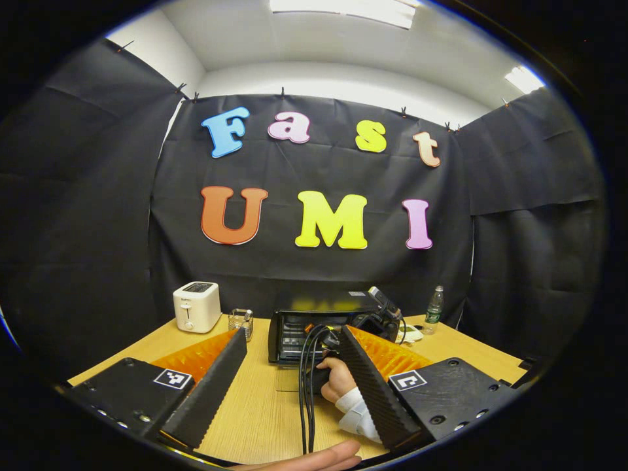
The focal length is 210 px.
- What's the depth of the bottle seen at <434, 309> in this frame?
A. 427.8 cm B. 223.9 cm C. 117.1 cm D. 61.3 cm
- D.
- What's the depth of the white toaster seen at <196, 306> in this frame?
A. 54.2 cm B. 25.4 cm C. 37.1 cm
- A.
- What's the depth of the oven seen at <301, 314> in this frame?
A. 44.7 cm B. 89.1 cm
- A.
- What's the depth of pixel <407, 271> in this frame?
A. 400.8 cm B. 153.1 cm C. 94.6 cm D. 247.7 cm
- C.
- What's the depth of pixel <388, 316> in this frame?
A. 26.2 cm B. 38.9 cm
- B.
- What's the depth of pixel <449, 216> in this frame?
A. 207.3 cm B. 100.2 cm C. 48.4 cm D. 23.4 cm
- B.
